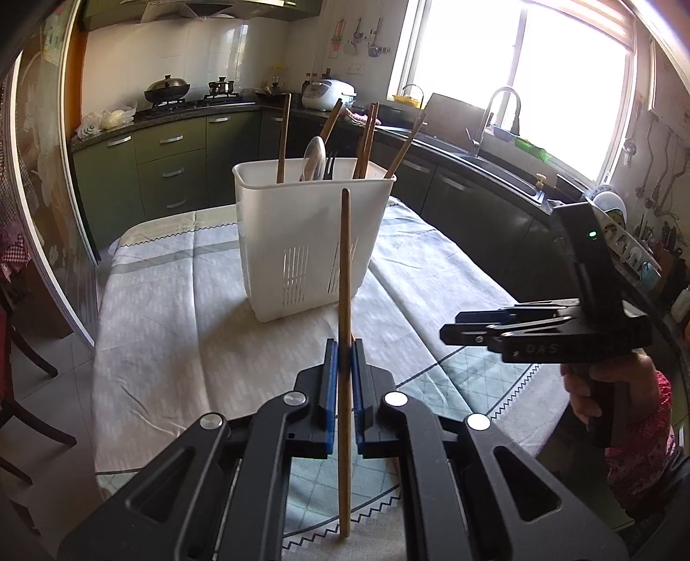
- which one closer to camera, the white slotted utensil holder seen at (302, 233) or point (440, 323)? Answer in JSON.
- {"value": "white slotted utensil holder seen at (302, 233)"}
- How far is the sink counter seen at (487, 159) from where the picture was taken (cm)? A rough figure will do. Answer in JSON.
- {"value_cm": 114}
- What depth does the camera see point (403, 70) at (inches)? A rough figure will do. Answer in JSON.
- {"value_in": 51}
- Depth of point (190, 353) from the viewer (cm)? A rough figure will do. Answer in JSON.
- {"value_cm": 23}
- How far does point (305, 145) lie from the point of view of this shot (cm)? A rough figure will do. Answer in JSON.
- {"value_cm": 130}
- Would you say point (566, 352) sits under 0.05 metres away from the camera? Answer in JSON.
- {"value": false}
